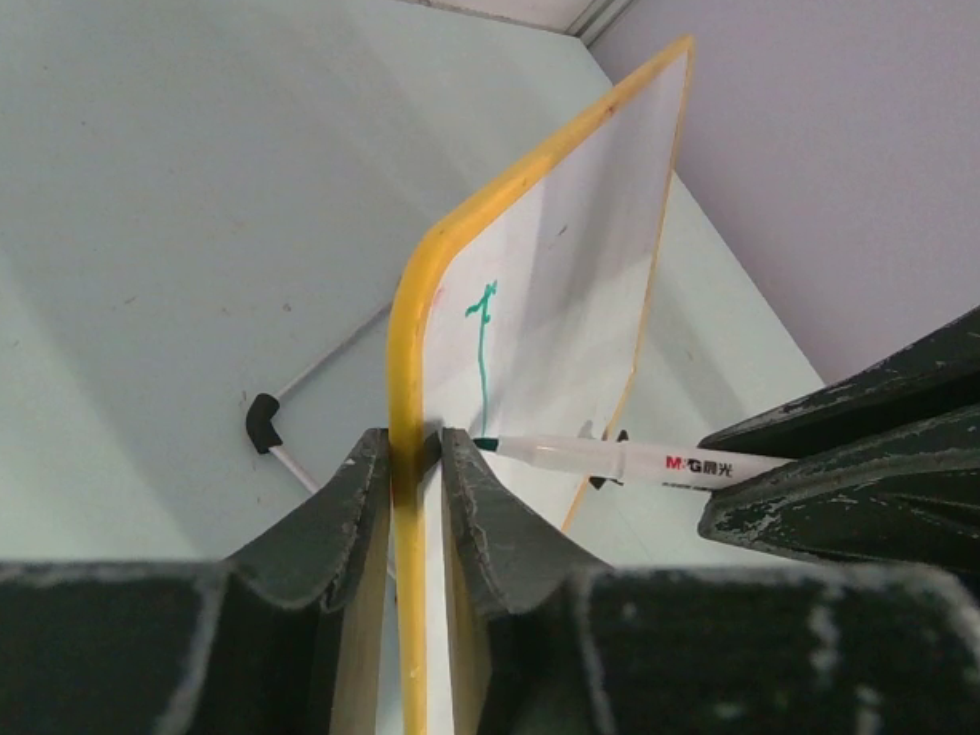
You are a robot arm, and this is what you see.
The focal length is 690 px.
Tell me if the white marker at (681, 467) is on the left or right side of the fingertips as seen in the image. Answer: right
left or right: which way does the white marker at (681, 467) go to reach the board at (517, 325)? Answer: left
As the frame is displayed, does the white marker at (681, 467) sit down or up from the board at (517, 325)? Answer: down
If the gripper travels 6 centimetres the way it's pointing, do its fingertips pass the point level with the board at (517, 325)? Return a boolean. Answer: true
